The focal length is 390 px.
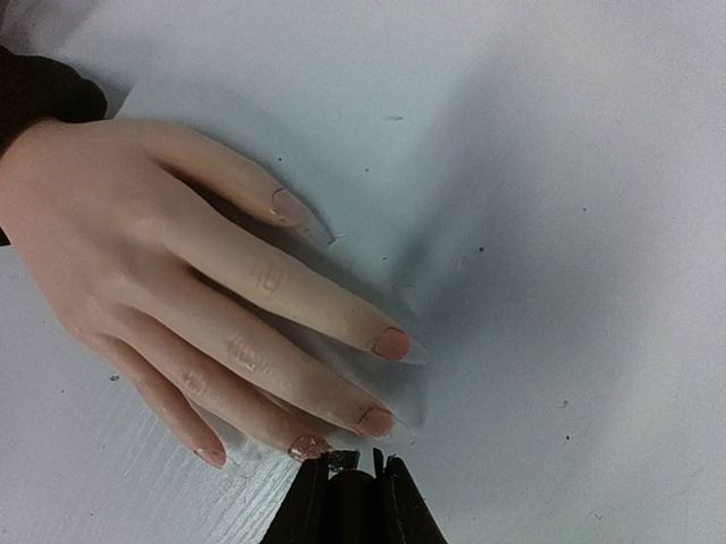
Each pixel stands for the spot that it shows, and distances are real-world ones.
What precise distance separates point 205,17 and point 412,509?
213 millimetres

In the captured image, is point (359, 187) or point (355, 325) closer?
point (355, 325)

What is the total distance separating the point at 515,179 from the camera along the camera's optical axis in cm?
13.3

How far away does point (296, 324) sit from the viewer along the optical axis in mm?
128

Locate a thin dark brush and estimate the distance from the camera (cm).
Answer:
(342, 461), 8.6 cm

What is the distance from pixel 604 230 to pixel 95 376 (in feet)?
0.690

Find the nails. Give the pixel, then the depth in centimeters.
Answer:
(391, 342), 11.2 centimeters

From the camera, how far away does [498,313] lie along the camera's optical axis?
12.6 cm

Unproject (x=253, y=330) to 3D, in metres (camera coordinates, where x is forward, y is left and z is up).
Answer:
(0.108, 0.029, -0.016)

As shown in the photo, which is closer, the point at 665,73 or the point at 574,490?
the point at 574,490

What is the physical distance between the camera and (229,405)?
0.111 meters

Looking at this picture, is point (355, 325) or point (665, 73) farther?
point (665, 73)

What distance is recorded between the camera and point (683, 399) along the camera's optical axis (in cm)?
11.4

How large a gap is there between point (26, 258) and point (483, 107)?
18.7cm

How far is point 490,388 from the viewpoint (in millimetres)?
123

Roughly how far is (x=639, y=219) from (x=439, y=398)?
0.106 meters

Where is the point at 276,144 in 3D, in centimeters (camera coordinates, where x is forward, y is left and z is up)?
(14.1, 3.0, 4.9)

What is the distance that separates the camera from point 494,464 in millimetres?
119

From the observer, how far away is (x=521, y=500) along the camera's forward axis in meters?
0.116
